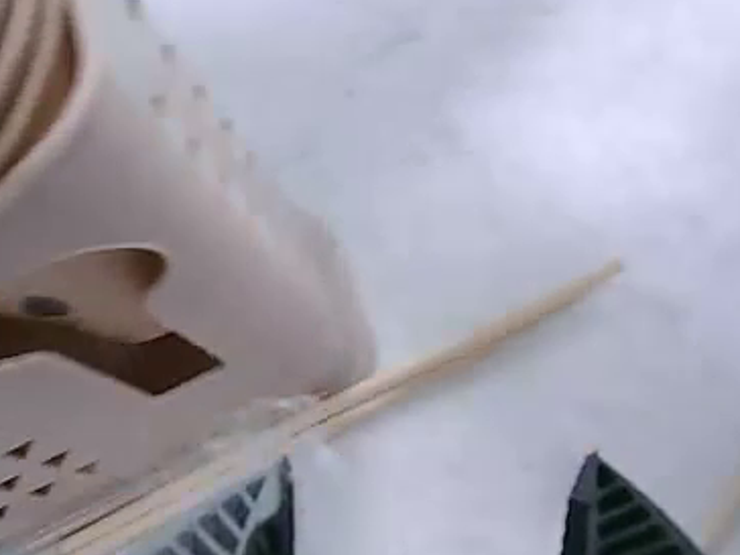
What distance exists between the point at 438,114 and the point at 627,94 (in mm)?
59

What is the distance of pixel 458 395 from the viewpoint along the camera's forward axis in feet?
0.890

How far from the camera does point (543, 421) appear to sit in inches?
10.26

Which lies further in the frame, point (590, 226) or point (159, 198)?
point (590, 226)

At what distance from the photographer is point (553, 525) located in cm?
25.1

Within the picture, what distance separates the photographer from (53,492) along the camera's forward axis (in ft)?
0.908

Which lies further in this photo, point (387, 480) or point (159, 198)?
point (387, 480)

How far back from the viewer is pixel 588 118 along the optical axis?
11.19 inches

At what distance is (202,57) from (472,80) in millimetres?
106

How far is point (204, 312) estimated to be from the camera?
0.212 metres

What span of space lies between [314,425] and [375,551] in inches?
1.70

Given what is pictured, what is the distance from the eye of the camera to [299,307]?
0.236m

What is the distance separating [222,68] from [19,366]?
0.172m

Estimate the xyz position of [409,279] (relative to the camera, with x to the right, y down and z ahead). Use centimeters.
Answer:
(1.2, 0.1, 28.8)

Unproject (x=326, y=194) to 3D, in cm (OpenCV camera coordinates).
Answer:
(-1.5, -2.8, 30.8)

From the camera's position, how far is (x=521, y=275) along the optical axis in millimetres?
276

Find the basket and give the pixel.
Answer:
(100,334)
